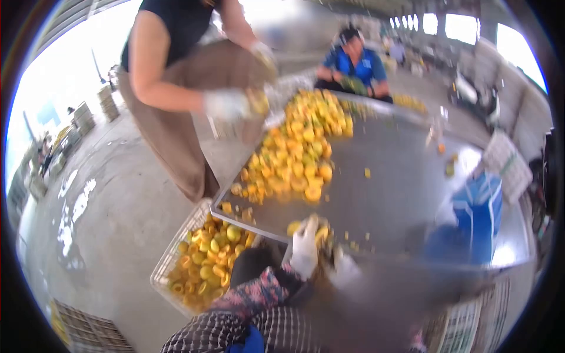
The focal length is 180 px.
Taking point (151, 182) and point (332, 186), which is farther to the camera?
point (151, 182)

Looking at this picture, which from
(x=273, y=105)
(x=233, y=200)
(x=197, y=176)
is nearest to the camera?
(x=233, y=200)

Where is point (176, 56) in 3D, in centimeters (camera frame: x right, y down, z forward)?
(-41.2, -45.4, 50.6)

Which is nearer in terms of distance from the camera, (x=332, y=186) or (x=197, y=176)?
(x=332, y=186)

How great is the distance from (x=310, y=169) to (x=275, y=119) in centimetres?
34.0

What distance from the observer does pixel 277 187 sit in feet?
2.269

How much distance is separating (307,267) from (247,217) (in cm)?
32.6

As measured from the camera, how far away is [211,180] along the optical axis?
100.4 centimetres

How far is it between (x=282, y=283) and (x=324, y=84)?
4.312ft

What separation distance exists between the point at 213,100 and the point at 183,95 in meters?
0.151

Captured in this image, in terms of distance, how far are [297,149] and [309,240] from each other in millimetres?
482

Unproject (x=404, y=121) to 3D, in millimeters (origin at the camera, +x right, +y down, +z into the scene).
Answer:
(896, -383, 1060)

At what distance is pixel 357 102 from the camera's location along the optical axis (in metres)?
1.159

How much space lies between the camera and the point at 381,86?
1.181m

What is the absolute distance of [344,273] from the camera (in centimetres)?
35.1

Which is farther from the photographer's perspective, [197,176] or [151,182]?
[151,182]

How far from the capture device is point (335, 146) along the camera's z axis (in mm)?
846

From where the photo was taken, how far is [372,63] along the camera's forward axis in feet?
3.788

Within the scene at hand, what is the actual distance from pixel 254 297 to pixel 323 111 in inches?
35.88

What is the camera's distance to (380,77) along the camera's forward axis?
46.35 inches

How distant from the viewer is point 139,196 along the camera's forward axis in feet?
3.902

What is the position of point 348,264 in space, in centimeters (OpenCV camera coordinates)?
(15.6, 21.3, 36.5)

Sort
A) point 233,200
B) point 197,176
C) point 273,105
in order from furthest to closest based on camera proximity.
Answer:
point 273,105, point 197,176, point 233,200
